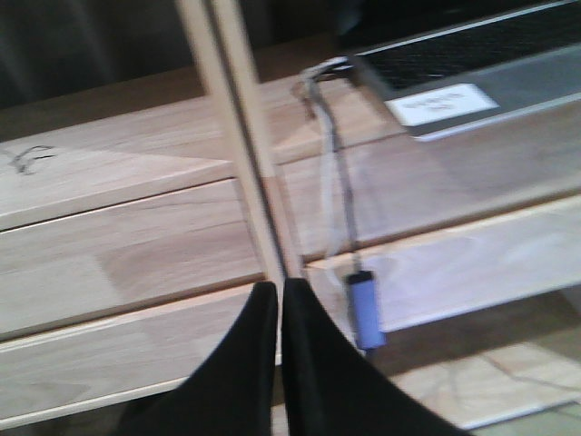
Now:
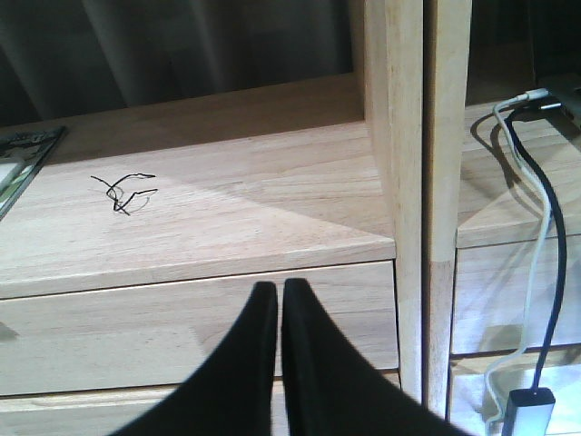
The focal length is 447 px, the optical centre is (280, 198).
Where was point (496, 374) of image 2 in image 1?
[333, 268]
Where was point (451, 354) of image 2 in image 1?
[301, 256]
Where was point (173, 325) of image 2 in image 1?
[77, 255]
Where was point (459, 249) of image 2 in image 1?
[279, 165]
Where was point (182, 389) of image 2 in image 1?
on the gripper
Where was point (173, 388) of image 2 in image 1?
[87, 315]
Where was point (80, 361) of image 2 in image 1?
[2, 300]
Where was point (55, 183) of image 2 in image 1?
out of view
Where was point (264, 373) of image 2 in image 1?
on the gripper
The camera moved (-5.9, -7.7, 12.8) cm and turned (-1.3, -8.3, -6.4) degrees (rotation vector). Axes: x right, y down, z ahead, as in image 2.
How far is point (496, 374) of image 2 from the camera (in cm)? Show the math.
In image 1: (333, 268)
Lens distortion: small
Corrected for the turn = (333, 268) rotated by (1.3, 8.3, 6.4) degrees = (392, 269)
Parallax in y = 269 − 374 = -105 px
Pixels from centre = 269 − 198 = 71 px
Depth = (focal length × move down − pixels from centre × move ahead) ÷ parallax = (447 × (-7.7) − 71 × 12.8) ÷ (-105) = (-3441.9 − 908.8) ÷ (-105) = -4350.7 ÷ (-105) = 41.4 cm
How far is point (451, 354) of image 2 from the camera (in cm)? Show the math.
In image 1: (301, 256)
Lens distortion: small
Corrected for the turn = (301, 256) rotated by (1.3, 8.3, 6.4) degrees = (360, 252)
Parallax in y = 252 − 354 = -102 px
Pixels from centre = 252 − 198 = 54 px
Depth = (focal length × move down − pixels from centre × move ahead) ÷ parallax = (447 × (-7.7) − 54 × 12.8) ÷ (-102) = (-3441.9 − 691.2) ÷ (-102) = -4133.1 ÷ (-102) = 40.5 cm
